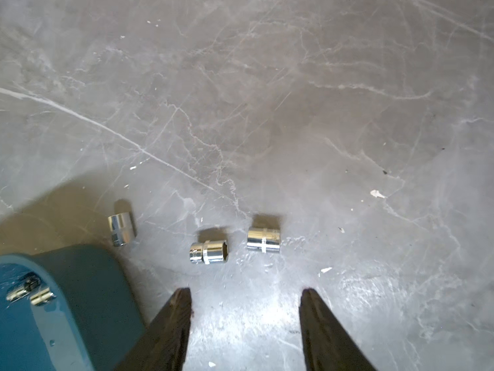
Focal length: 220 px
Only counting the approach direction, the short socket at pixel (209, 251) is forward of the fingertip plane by 7 centimetres.
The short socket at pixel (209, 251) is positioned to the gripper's left.
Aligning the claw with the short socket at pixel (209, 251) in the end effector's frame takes 2 centimetres left and 5 centimetres down.
